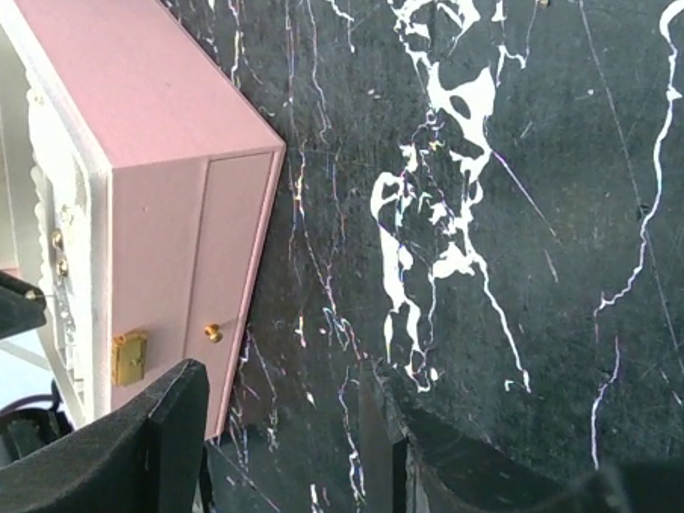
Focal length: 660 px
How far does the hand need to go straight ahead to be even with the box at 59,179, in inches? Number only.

5.6

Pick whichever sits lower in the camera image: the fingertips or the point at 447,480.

The point at 447,480

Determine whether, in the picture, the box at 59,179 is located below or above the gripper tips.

Above

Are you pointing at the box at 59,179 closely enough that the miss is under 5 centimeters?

No

